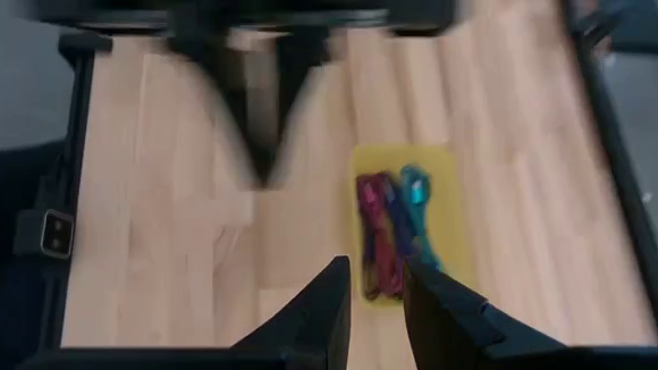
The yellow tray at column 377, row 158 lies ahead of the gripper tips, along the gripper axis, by 38.3 centimetres.
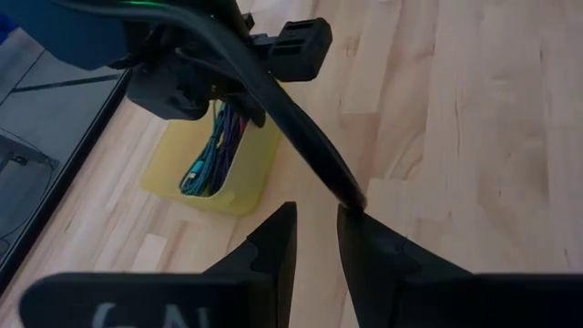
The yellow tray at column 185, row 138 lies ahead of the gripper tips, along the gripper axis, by 28.1 centimetres.
